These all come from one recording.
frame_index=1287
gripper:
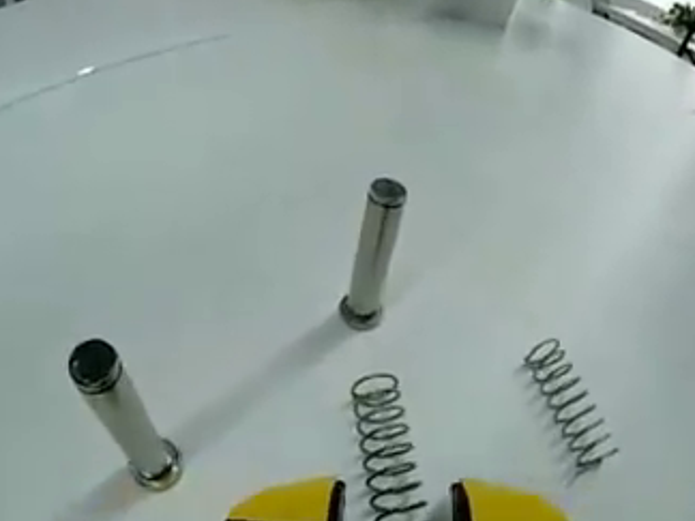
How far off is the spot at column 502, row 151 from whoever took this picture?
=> 29.0 centimeters
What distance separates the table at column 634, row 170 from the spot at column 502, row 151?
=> 13.0 centimeters
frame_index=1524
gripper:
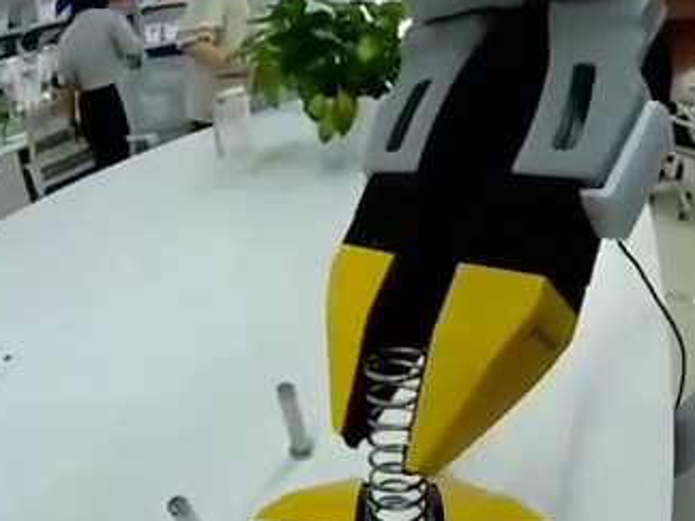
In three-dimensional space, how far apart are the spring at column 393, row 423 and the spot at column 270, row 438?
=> 21.9 centimeters
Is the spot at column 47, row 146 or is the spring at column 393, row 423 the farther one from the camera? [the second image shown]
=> the spot at column 47, row 146
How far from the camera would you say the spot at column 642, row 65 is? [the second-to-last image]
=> 74.8 centimeters
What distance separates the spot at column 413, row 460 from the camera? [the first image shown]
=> 13.1 centimeters
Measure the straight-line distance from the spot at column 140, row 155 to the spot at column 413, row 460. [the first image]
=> 21.1 centimeters
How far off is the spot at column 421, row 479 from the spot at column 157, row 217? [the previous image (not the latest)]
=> 15.9 centimeters
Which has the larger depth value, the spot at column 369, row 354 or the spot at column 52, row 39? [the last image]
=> the spot at column 52, row 39
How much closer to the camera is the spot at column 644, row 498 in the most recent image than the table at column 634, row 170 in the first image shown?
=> 11.0 centimeters
